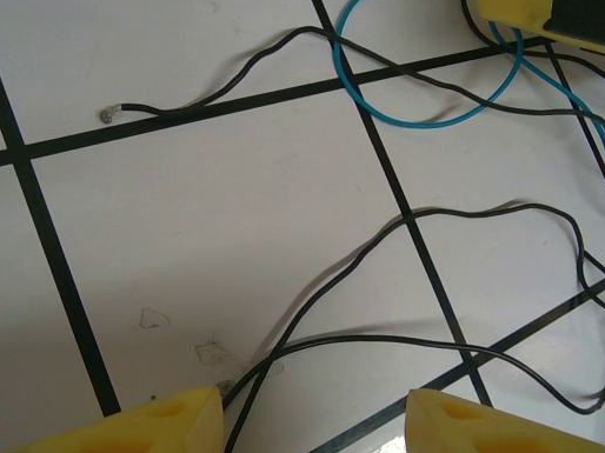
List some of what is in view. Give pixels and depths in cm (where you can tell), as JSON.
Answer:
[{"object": "cables", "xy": [433, 126]}, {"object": "tiled table", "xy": [204, 227], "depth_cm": 12.7}]

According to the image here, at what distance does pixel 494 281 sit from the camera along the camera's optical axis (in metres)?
0.157

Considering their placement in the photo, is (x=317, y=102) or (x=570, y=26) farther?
(x=317, y=102)

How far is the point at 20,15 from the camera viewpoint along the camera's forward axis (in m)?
0.123

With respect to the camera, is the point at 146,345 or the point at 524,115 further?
the point at 524,115

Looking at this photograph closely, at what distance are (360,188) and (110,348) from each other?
8.5cm

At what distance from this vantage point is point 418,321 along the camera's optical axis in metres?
0.143

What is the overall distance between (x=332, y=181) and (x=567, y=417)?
0.372ft

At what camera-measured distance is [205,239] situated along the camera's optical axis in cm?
12.6

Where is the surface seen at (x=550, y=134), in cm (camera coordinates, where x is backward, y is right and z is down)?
(-18.3, 9.8, -3.6)

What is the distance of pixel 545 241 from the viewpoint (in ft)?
0.555

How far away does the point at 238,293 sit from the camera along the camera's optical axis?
12.6 centimetres

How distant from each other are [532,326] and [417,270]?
49 millimetres

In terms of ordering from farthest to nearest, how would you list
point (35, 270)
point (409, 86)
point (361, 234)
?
point (409, 86) → point (361, 234) → point (35, 270)

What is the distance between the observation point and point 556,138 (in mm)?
184

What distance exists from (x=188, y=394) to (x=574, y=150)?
0.578 ft

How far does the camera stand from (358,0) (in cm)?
16.4

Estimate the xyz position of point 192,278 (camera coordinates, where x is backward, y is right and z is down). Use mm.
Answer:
(-122, -29, 14)
